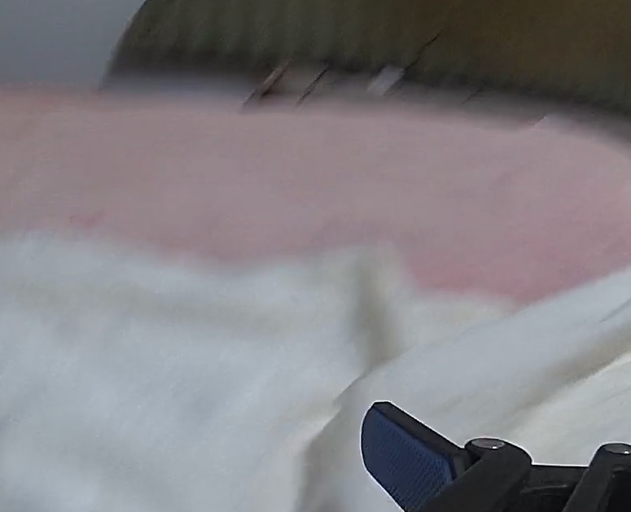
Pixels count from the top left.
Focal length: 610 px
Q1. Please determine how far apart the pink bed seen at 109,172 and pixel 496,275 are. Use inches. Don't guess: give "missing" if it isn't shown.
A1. 12.1 inches

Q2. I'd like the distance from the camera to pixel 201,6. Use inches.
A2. 55.2 inches

